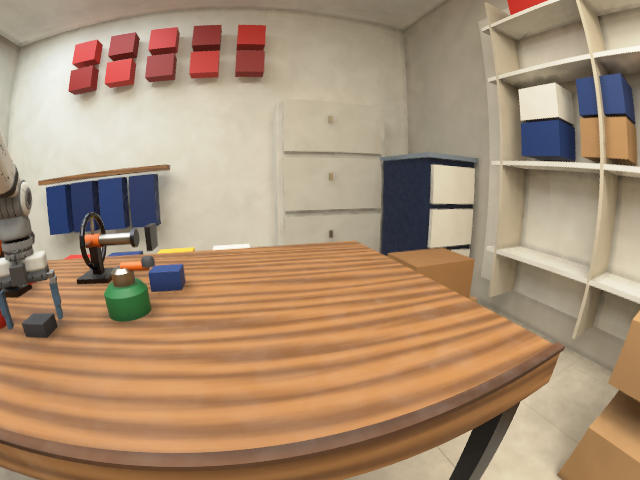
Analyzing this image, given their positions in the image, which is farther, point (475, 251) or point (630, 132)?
point (475, 251)

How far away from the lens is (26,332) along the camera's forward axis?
1.105ft

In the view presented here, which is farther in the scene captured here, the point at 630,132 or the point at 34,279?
the point at 630,132

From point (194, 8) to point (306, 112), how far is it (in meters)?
1.920

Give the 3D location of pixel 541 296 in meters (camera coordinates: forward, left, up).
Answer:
(1.794, -1.699, -0.433)

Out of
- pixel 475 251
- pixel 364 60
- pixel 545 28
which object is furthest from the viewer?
pixel 364 60

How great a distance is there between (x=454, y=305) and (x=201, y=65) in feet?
10.126

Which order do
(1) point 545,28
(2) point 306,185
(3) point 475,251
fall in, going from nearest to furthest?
(1) point 545,28, (3) point 475,251, (2) point 306,185

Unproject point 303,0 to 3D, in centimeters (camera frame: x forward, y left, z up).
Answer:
(254.2, 18.5, 268.0)

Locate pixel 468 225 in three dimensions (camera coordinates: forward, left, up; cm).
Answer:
(250.0, -137.7, 13.4)

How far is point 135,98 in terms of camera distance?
99.16 inches

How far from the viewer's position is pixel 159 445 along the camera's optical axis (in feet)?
0.712

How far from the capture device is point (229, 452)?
0.221 metres

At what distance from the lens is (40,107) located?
2.120 meters

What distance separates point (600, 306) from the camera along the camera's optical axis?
1.282m

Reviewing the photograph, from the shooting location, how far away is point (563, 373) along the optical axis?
50.51 inches

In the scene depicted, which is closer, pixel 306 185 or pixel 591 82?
pixel 591 82

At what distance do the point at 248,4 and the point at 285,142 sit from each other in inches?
70.72

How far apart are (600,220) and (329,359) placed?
1.692 meters

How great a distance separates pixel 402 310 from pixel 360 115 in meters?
2.827

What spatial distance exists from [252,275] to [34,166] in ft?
12.001

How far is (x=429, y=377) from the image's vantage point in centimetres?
34.1

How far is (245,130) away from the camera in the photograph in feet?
9.692
